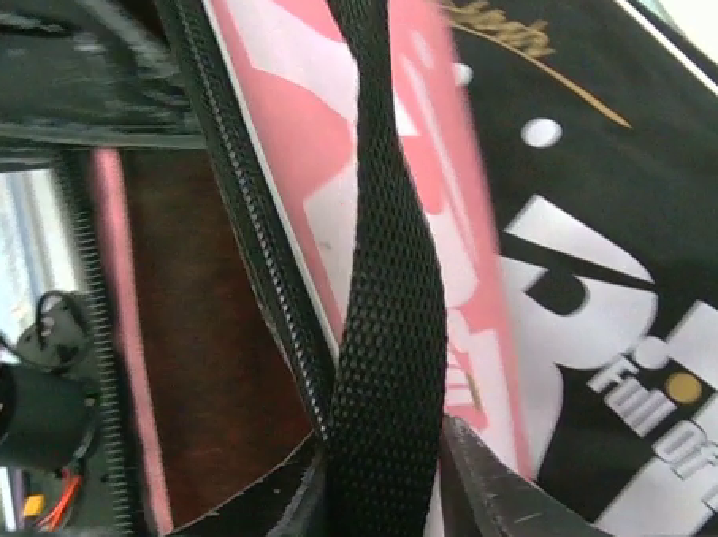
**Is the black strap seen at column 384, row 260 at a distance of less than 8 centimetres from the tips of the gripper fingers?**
Yes.

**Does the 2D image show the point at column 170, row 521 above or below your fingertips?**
Below.

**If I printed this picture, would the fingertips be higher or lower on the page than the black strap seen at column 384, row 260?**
Lower.

